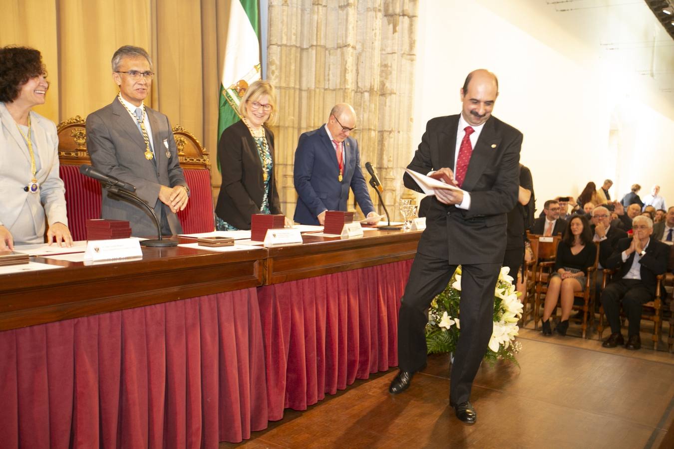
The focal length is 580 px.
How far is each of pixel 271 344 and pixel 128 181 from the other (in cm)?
91

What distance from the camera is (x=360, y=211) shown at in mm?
5582

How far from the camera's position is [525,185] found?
384cm

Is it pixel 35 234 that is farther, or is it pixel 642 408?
pixel 642 408

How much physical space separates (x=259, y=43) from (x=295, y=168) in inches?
60.5

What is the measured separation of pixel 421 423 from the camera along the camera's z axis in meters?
2.58

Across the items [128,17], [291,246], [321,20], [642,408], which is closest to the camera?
[291,246]

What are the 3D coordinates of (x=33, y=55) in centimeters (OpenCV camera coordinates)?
(-112, -63, 214)

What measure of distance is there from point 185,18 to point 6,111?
2487 millimetres

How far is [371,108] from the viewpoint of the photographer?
5.38 meters

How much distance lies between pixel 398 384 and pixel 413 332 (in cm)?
31

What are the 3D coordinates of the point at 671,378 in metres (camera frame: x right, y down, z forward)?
(2.05, 0.95, 3.55)

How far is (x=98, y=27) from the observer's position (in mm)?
3779

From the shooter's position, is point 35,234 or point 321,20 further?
point 321,20

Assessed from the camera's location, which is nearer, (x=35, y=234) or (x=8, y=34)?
(x=35, y=234)

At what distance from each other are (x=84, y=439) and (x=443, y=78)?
19.2 ft

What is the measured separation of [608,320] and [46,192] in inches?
169

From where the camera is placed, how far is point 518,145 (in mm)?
2561

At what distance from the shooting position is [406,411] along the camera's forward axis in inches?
107

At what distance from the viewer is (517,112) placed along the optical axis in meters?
8.81

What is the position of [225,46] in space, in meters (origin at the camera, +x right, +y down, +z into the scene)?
(-0.86, -1.39, 4.51)

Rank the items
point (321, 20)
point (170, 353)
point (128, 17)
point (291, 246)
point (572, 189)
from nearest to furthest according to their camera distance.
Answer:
1. point (170, 353)
2. point (291, 246)
3. point (128, 17)
4. point (321, 20)
5. point (572, 189)

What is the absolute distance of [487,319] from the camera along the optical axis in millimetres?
2596
